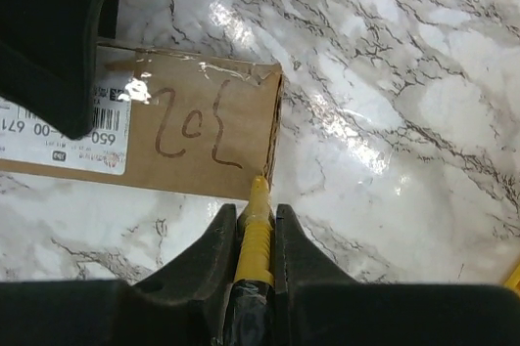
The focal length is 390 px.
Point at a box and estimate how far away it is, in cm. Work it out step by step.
Pixel: (186, 121)
Opposite edges: (109, 183), (125, 45)
Size in the image = √((125 − 109)² + (183 − 45)²) = 139 px
True size ≈ 7.1 cm
Depth = focal length × true size / size in the image = 390 × 7.1 / 139 = 19.9 cm
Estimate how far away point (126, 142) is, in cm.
19.7
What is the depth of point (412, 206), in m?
0.29
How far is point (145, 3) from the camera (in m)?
0.25
